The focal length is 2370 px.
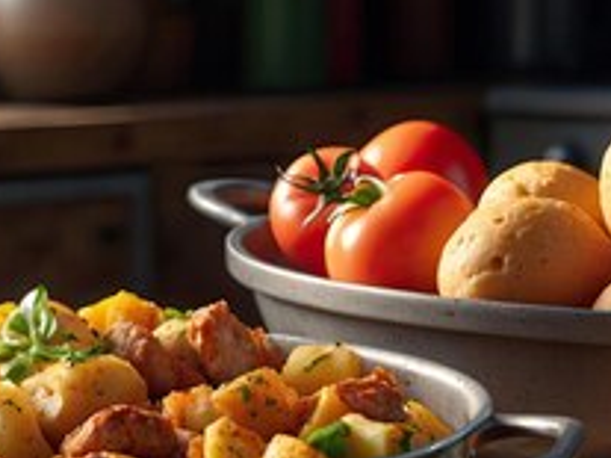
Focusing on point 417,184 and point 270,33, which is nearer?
point 417,184

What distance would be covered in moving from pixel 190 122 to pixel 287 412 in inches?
89.3

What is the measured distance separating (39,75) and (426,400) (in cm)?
247

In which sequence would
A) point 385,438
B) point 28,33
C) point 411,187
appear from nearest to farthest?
point 385,438
point 411,187
point 28,33

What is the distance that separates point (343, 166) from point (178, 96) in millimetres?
2300

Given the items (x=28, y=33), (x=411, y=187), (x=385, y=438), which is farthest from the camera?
(x=28, y=33)

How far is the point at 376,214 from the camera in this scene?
1258 millimetres

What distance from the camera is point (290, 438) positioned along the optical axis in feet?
2.91

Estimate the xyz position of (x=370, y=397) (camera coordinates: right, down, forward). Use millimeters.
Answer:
(26, 67, 941)

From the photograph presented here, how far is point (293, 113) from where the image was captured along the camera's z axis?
11.0 feet

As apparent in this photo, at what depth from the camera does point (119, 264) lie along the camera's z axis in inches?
123

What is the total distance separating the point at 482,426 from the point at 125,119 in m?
2.24

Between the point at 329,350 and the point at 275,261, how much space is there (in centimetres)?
37

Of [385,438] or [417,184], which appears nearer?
[385,438]

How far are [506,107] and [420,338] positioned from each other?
2.46m

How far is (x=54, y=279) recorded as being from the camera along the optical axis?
306 centimetres

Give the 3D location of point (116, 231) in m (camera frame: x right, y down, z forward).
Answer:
(-0.25, 0.00, 3.13)

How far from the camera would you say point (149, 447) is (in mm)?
884

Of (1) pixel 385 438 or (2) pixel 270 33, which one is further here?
(2) pixel 270 33

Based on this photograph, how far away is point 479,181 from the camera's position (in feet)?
4.63

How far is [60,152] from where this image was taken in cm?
306

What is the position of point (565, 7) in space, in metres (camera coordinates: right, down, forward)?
(0.45, -0.38, 4.13)

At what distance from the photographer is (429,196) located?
1260mm
